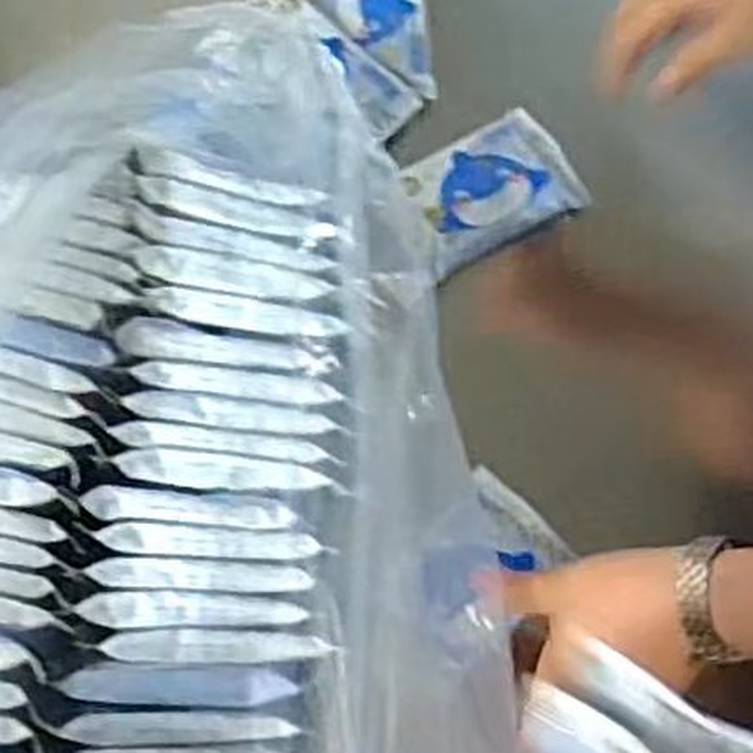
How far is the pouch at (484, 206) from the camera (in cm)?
72.7
